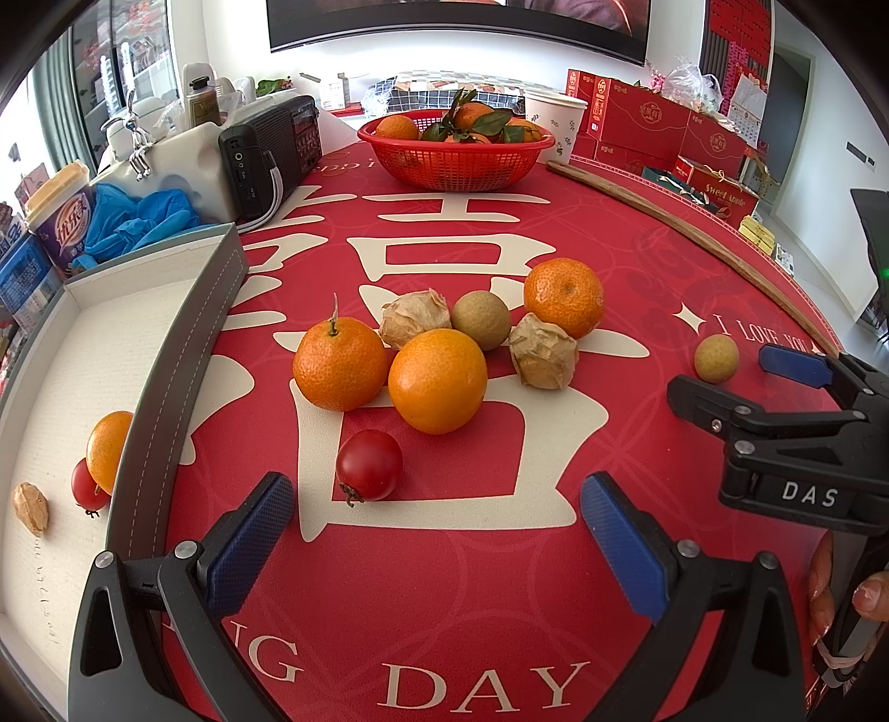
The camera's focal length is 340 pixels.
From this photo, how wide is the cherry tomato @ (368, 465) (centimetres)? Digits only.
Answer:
2
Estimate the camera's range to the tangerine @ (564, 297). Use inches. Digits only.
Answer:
5
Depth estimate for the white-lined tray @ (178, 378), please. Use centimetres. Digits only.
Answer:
12
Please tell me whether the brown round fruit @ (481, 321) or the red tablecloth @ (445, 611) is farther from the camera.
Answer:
brown round fruit
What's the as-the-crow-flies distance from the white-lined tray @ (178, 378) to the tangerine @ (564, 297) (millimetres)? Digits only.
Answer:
167
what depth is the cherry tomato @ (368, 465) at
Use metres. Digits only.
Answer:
0.10
